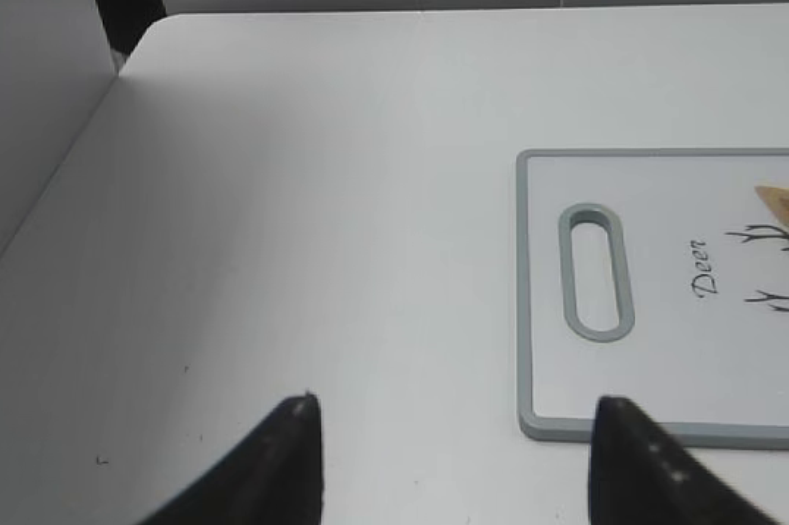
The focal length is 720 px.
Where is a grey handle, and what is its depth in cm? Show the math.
Position in the image: (594, 214)
Endpoints: (560, 277), (627, 268)
Size in the image = sqrt((627 - 560)**2 + (277 - 268)**2) = 68 px
Physical size ~ 4.2 cm
Depth = focal length * physical size / size in the image = 720 * 4.2 / 68 = 44.5 cm
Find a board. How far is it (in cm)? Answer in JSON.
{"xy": [748, 348], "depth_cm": 40.4}
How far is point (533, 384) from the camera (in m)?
0.396
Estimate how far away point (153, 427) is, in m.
0.401
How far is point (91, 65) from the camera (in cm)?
60.1
